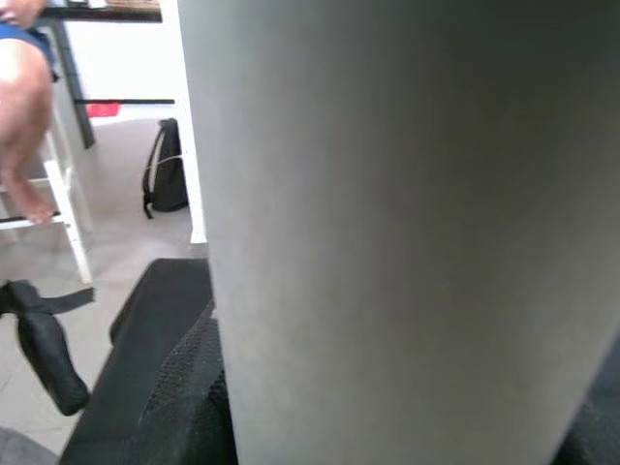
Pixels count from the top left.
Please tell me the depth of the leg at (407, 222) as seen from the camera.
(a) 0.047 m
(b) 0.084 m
(a) 0.047 m
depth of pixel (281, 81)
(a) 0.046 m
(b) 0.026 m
(a) 0.046 m
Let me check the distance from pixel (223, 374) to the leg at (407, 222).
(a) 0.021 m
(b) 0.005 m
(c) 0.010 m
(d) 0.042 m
(d) 0.042 m
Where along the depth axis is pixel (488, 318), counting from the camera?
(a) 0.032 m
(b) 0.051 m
(b) 0.051 m
